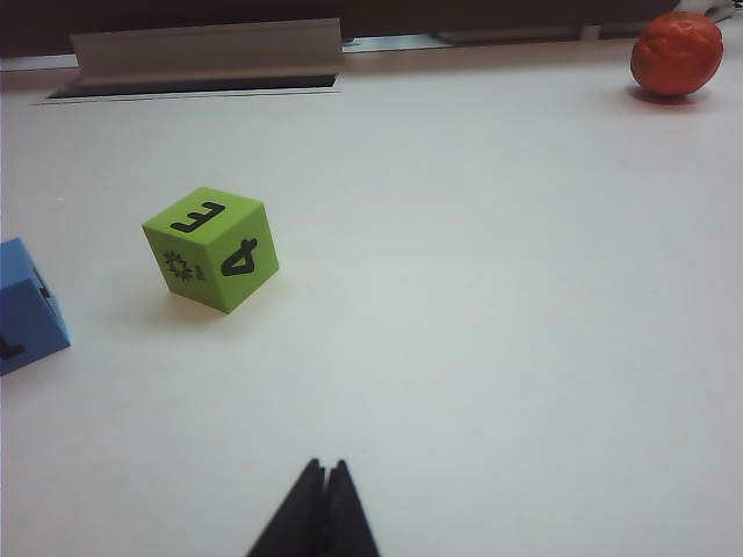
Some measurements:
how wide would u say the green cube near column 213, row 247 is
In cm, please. 7.5 cm.
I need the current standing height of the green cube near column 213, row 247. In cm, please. 5.0 cm.
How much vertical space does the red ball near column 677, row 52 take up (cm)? 7.2 cm.
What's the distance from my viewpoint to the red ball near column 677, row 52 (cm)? 47.7 cm.
